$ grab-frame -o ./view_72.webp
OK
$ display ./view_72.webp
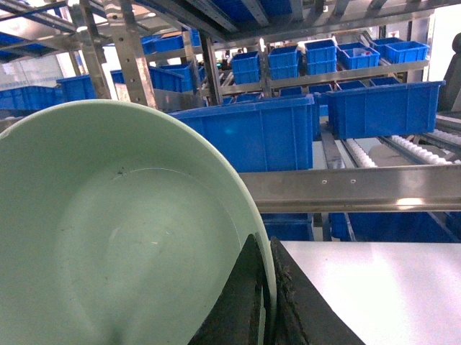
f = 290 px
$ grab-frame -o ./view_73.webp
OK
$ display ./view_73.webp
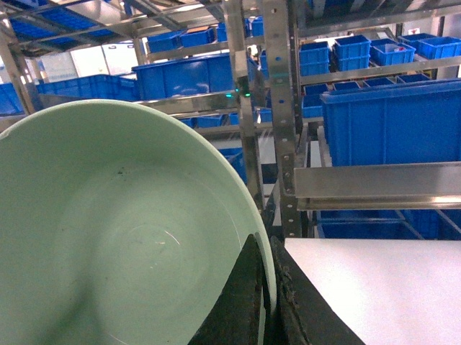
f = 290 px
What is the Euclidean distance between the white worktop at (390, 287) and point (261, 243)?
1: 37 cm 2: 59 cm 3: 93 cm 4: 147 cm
2
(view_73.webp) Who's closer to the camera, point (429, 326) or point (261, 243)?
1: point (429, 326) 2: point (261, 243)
2
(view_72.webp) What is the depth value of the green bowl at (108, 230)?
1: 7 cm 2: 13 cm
2
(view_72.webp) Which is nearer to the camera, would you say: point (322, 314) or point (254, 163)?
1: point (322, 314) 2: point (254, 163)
1
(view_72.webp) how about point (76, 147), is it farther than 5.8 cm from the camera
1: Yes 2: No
1
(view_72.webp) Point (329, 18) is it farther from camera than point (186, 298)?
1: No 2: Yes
2
